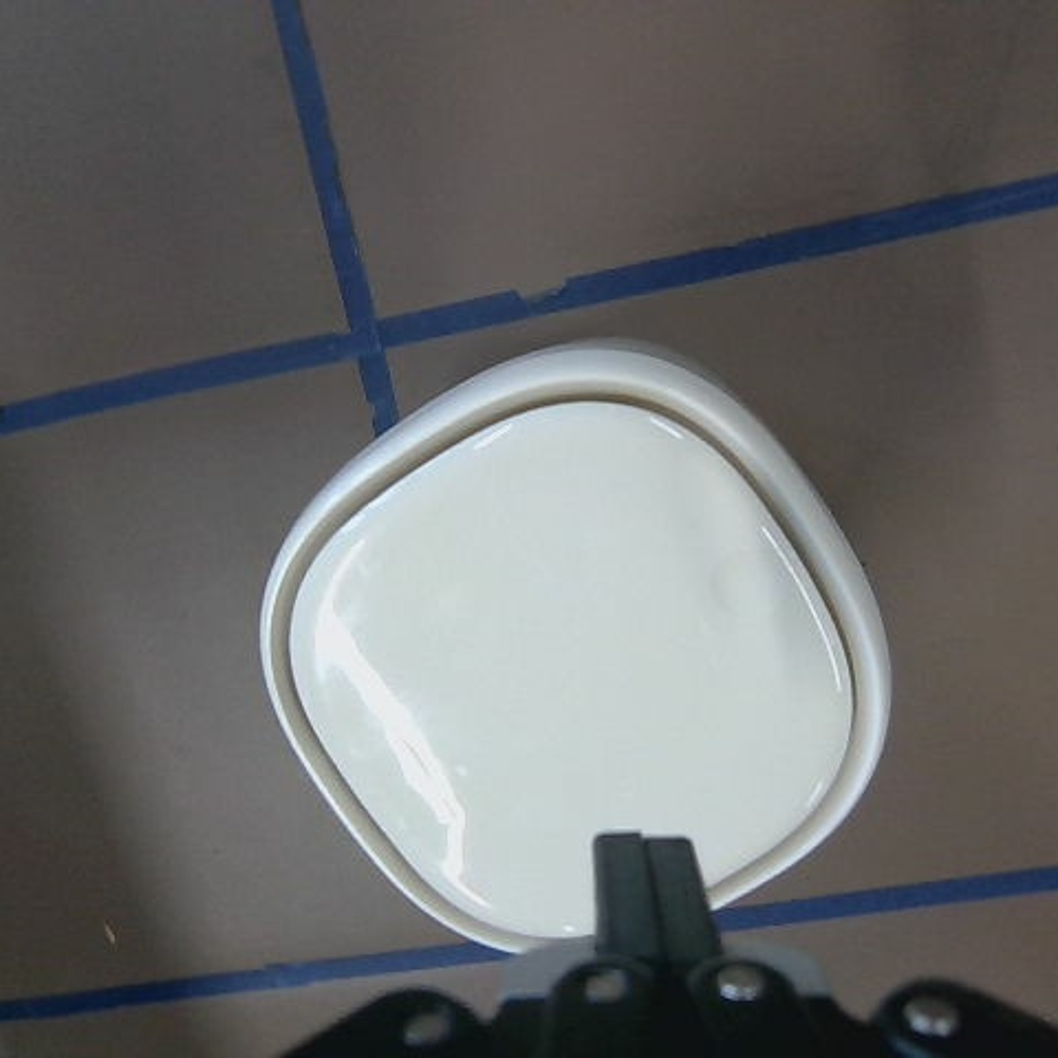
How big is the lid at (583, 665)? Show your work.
Physical size ≈ 13.1 cm
Opposite edges: (417, 415), (737, 895)
Apparent size = √((737 − 417)² + (895 − 415)²) = 577 px
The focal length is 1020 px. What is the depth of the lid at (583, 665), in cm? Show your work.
Distance from the camera = focal length × physical size / apparent size = 1020 × 13.1 / 577 = 23.2 cm
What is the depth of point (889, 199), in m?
0.317
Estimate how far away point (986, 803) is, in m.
0.363
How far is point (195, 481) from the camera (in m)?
0.361
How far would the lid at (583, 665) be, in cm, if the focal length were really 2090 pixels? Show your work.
Distance from the camera = focal length × physical size / apparent size = 2090 × 13.1 / 577 = 47.5 cm
